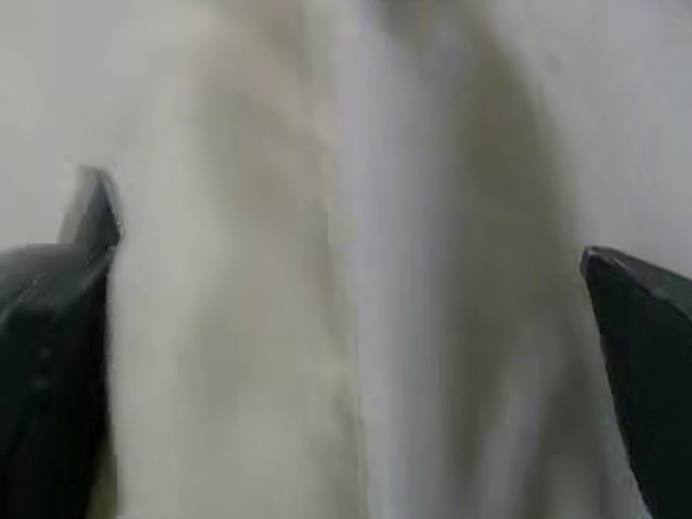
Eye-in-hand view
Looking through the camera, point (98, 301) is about 89 mm away.
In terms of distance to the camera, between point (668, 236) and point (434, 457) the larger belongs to point (668, 236).
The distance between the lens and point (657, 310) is 91 mm.
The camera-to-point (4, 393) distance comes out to 74 mm.
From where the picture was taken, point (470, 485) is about 85 mm away.
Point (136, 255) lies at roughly 92 mm from the camera.
